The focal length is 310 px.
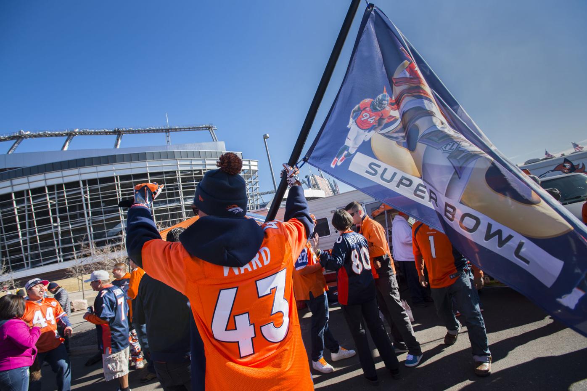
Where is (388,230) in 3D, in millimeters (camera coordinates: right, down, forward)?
(3071, 1144, 9961)

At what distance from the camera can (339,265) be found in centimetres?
382

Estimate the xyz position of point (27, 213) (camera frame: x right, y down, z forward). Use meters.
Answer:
(-38.42, 2.62, 44.50)

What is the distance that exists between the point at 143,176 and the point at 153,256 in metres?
50.8

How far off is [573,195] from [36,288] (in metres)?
10.8

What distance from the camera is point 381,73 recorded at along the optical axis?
9.13 ft

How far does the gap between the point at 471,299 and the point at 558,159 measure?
34.4ft

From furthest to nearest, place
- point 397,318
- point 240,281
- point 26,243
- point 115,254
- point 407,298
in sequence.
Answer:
point 26,243 > point 115,254 > point 407,298 > point 397,318 > point 240,281

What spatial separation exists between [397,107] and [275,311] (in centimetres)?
192

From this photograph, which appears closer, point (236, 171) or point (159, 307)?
point (236, 171)

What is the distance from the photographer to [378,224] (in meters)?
4.96

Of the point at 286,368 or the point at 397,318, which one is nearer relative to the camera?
the point at 286,368

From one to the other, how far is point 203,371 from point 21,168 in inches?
2518

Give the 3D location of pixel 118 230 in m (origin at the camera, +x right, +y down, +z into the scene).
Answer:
(-25.75, 5.19, 45.22)

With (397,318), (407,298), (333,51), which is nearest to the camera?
(333,51)

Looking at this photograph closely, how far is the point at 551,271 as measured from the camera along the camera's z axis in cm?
172

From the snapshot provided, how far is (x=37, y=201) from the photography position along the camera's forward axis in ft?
147

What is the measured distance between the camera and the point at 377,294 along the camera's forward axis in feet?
16.7

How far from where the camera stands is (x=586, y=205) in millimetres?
5230

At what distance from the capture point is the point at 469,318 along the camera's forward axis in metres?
3.56

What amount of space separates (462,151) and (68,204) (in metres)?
54.9

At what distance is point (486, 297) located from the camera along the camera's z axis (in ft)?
20.9
